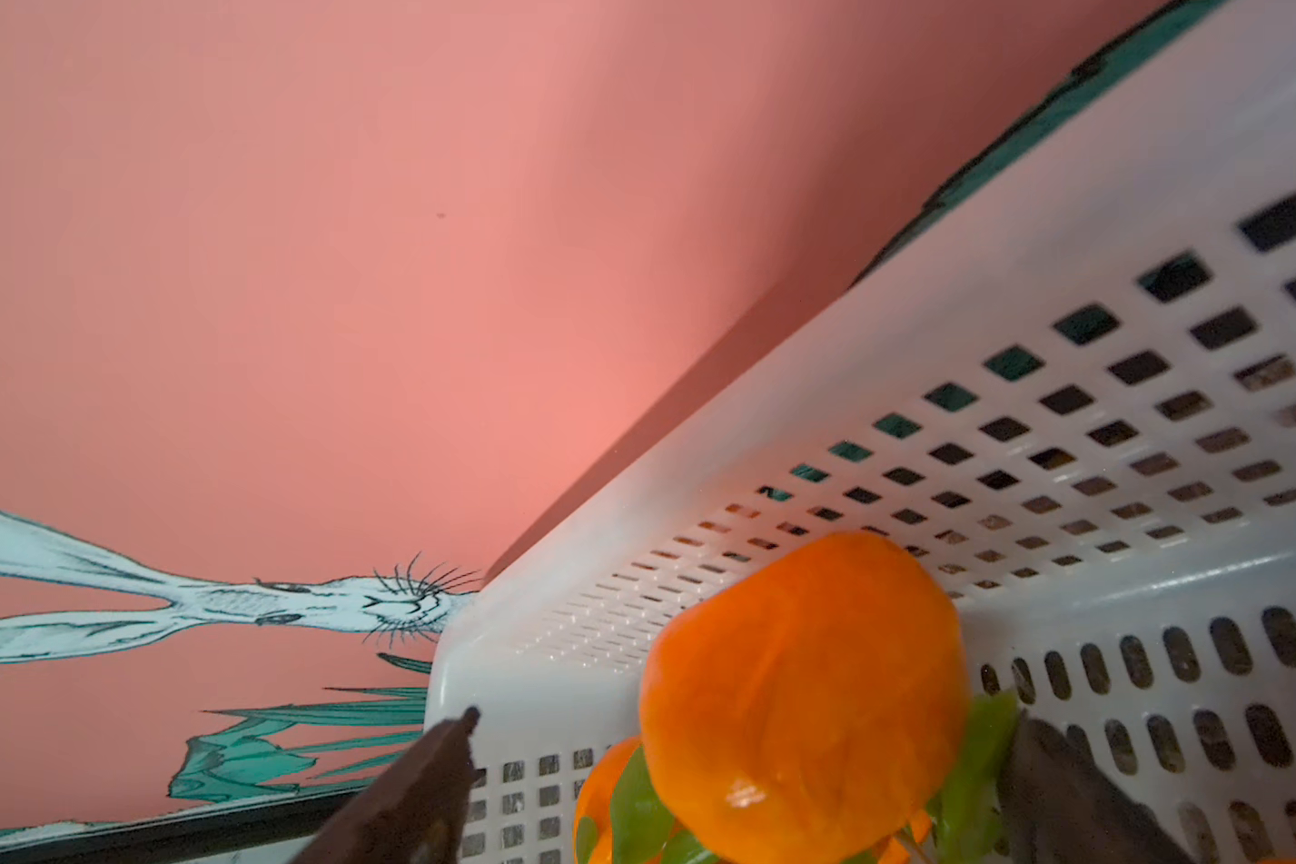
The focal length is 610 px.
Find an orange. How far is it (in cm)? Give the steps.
Position in the image: (805, 700)
Edge pixels: (659, 794), (959, 629)
Apparent size = √((959 − 659)² + (794 − 629)²) = 342 px
Actual size ≈ 6.8 cm
Depth = focal length × actual size ÷ apparent size = 610 × 6.8 ÷ 342 = 12.1 cm
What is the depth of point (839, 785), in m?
0.11
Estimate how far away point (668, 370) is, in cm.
17.2
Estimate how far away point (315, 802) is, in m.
0.62
